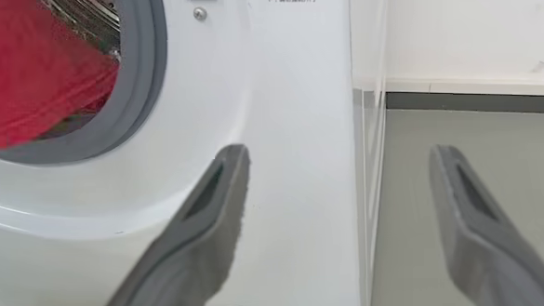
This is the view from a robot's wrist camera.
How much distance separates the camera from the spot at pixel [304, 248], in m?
Roughly 0.417 m.
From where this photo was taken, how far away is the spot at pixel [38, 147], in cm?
It's about 44.5 cm away.
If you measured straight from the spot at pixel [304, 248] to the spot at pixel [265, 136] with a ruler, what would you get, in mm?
Best guess: 129 mm.
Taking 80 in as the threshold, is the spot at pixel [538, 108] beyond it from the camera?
no
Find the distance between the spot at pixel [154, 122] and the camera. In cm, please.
I'd estimate 39.2 cm.
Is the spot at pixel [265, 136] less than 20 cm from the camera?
no
